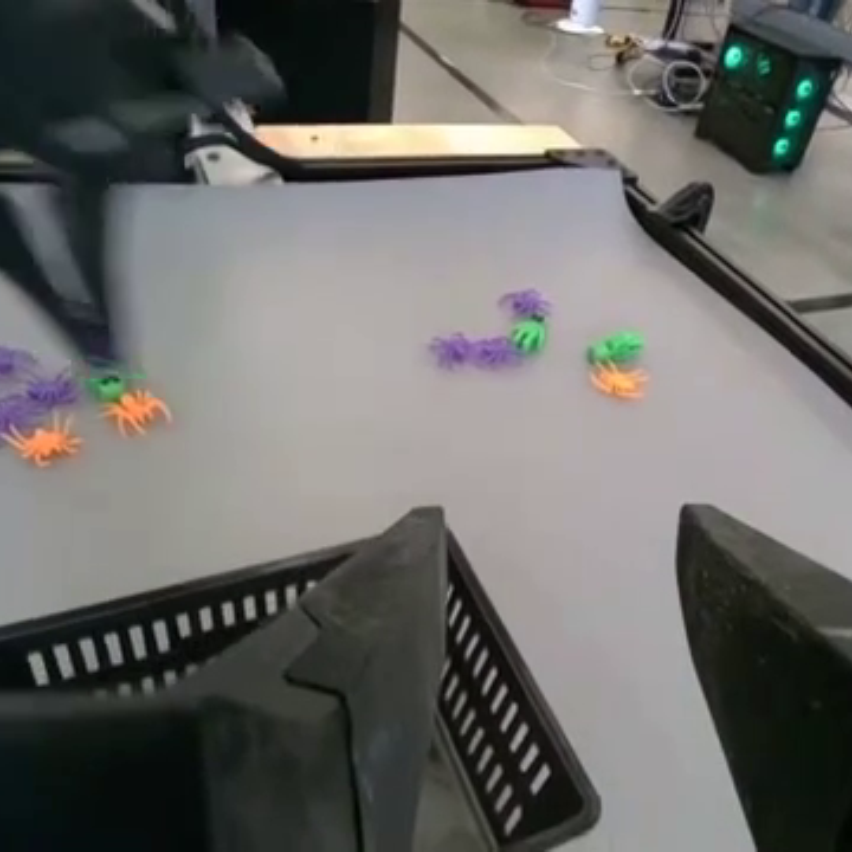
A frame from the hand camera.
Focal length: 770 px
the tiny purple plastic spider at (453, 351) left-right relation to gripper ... left
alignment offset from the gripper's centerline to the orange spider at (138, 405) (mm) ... left by 173, down by 59
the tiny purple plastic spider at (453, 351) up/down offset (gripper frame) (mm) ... down by 52
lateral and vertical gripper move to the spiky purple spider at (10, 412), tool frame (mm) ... left by 224, down by 58
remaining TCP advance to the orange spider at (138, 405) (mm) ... 235
